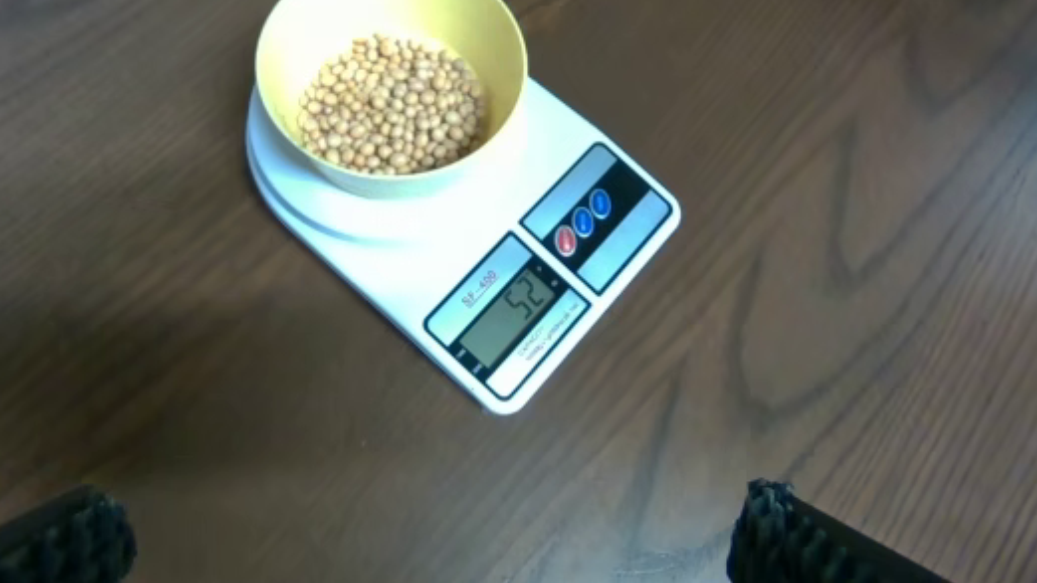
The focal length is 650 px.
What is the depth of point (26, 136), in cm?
35.7
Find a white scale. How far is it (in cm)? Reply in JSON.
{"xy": [492, 263], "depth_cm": 32.0}
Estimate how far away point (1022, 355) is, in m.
0.34
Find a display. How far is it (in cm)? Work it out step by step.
Location: (514, 311)
Opposite edges: (473, 356), (540, 282)
Size in the image = sqrt((540 - 473)^2 + (356 - 282)^2) = 100 px
True size: about 5.0 cm
Depth = focal length * true size / size in the image = 650 * 5.0 / 100 = 32.5 cm
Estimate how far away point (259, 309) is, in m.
0.33
